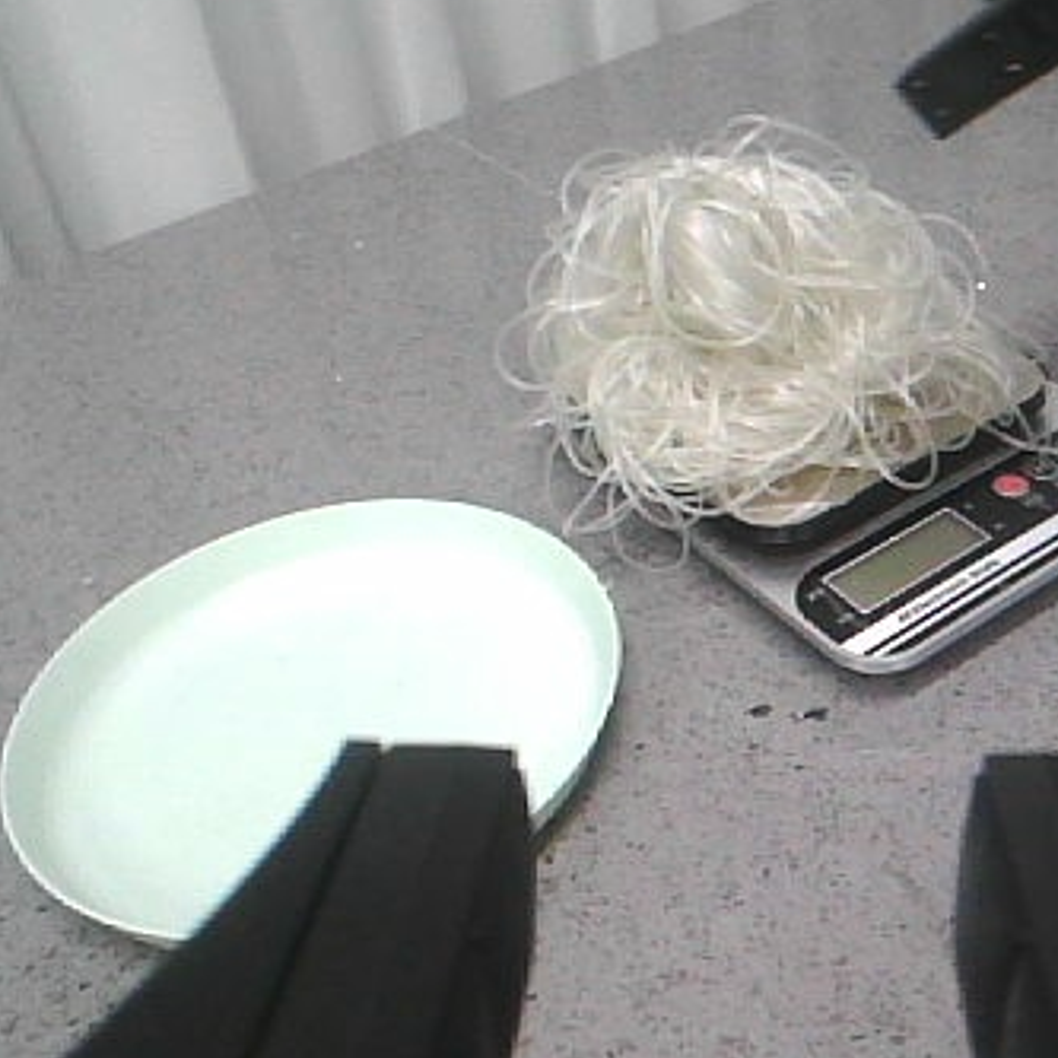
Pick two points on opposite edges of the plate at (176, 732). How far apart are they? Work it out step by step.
Physical size ~ 18.1 cm
Opposite edges: (2, 800), (608, 607)
Apparent size = sqrt((608 - 2)**2 + (800 - 607)**2) = 636 px
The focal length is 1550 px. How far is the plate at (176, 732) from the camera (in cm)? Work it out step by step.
Distance = focal length * physical size / apparent size = 1550 * 18.1 / 636 = 44.1 cm
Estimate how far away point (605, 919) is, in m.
0.418
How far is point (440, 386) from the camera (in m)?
0.643
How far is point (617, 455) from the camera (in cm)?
50.1
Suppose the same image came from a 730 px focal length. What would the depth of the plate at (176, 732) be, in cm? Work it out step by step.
Distance = focal length * physical size / apparent size = 730 * 18.1 / 636 = 20.8 cm
